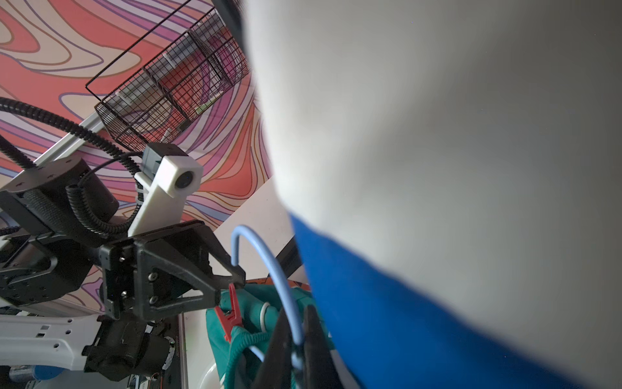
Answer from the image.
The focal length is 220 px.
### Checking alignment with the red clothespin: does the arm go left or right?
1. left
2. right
1. left

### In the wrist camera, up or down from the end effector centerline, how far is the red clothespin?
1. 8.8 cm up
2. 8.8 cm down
2. 8.8 cm down

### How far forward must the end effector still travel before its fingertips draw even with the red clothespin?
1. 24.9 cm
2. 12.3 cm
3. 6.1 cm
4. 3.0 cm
3. 6.1 cm

